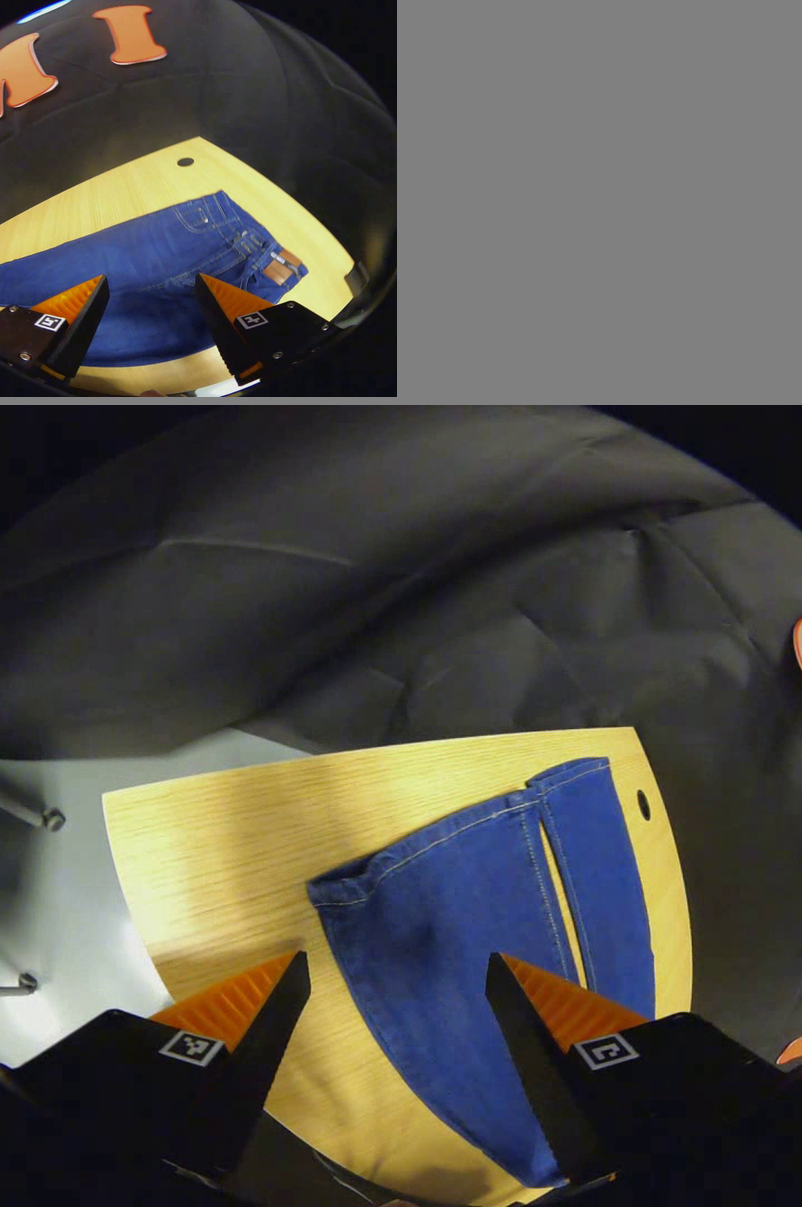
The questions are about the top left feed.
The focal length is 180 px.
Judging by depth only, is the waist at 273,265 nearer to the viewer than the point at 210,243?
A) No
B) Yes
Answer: B) Yes
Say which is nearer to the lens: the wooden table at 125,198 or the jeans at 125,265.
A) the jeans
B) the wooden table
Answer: A) the jeans
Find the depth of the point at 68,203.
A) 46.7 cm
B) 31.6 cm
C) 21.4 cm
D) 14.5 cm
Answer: A) 46.7 cm
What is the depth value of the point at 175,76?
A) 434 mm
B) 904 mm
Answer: A) 434 mm
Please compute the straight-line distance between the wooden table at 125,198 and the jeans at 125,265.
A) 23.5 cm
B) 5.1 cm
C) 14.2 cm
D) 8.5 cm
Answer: A) 23.5 cm
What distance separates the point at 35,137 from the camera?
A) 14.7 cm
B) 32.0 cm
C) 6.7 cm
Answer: B) 32.0 cm
